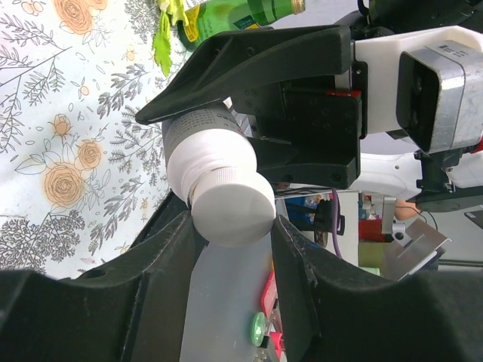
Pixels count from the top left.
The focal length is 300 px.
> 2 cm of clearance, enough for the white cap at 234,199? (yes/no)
No
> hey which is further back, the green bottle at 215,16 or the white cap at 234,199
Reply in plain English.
It would be the green bottle.
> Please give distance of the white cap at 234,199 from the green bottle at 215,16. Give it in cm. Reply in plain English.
~38.6 cm
